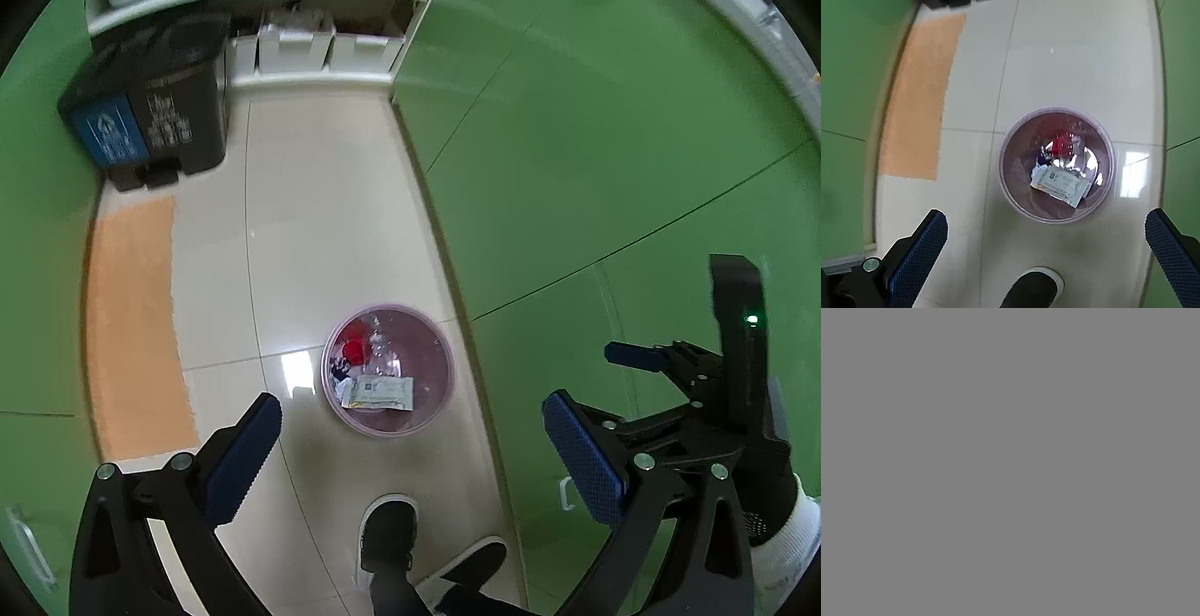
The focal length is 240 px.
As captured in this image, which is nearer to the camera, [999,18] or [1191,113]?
[1191,113]

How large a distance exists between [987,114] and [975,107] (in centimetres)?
5.0

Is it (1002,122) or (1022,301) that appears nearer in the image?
(1022,301)

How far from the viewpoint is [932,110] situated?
762mm

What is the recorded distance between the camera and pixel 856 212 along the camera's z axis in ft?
2.361

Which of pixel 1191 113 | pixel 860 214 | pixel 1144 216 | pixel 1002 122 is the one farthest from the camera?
pixel 860 214

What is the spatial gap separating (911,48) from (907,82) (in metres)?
0.151

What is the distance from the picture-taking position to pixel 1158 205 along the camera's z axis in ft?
1.686

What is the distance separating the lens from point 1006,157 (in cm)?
45.5

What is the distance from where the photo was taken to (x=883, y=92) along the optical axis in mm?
803

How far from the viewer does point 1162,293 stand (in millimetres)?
355

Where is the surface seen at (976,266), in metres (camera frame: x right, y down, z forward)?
(-0.111, 0.334, 0.658)

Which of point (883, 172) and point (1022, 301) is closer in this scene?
point (1022, 301)

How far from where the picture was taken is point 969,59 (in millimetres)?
738

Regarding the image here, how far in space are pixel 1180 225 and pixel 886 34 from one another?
1.056m

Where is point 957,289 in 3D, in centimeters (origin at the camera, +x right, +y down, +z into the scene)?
(-18.3, 42.9, 67.2)

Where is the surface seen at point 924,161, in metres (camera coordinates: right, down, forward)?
(-0.283, 0.027, 0.751)

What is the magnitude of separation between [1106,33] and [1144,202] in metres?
0.492

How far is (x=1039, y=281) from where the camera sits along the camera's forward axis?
557mm

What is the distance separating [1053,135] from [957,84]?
1.237 feet

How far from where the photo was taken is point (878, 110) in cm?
79.7

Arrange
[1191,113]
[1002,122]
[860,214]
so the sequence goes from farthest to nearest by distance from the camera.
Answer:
[860,214], [1002,122], [1191,113]
